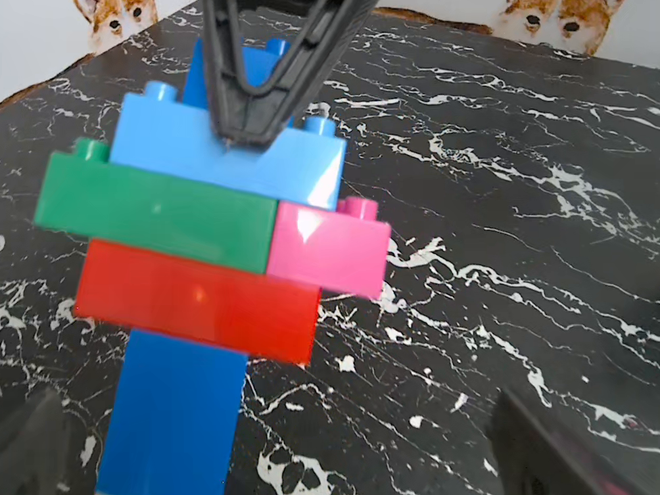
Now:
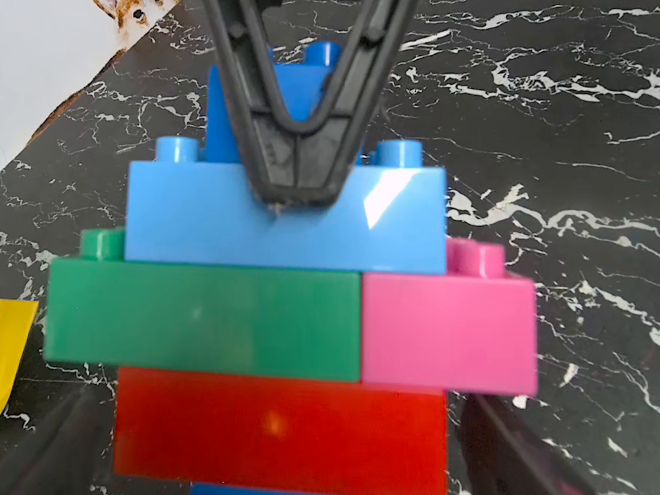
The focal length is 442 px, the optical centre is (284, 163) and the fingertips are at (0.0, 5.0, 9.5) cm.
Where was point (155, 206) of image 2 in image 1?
[140, 127]
